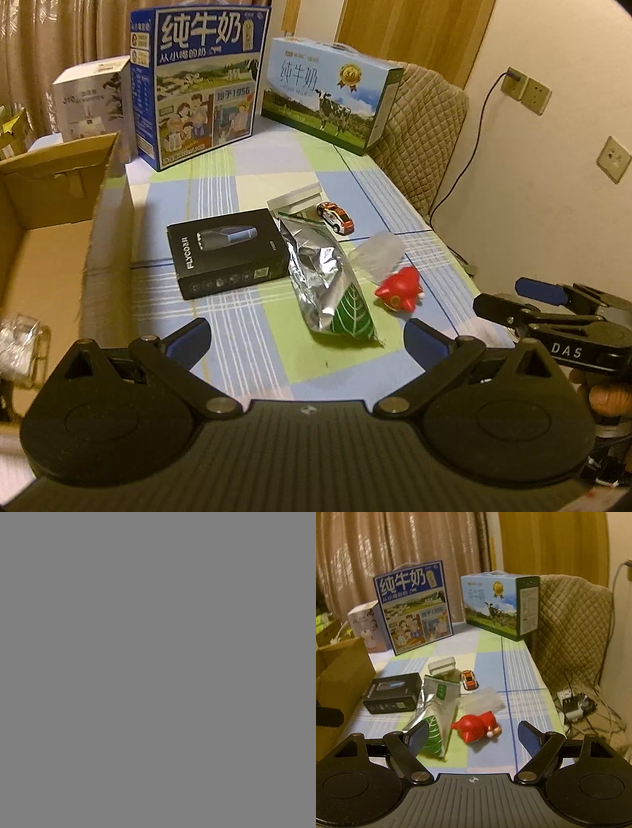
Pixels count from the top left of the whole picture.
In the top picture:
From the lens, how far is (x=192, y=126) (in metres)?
0.447

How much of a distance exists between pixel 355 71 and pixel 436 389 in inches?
22.78

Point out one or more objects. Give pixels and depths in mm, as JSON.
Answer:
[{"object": "foil pouch", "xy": [316, 272], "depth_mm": 325}]

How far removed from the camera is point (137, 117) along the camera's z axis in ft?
1.338

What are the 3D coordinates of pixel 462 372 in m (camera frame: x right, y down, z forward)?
(0.044, 0.035, 0.071)

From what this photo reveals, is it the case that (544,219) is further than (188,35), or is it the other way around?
(544,219)

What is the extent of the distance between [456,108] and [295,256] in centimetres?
81.4

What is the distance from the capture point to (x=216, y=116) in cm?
47.6

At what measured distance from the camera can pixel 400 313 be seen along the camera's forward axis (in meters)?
0.346

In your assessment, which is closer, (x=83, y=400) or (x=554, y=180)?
(x=83, y=400)

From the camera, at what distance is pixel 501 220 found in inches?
31.10

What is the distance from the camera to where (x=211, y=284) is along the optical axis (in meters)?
0.303

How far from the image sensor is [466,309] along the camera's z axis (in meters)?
0.367

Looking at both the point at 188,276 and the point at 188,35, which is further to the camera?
the point at 188,35

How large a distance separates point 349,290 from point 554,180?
2.408ft

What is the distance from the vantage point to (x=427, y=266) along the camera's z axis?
414mm

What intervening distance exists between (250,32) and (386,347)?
0.527m

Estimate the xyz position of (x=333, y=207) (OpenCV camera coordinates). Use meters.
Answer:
(0.038, -0.063, 0.437)
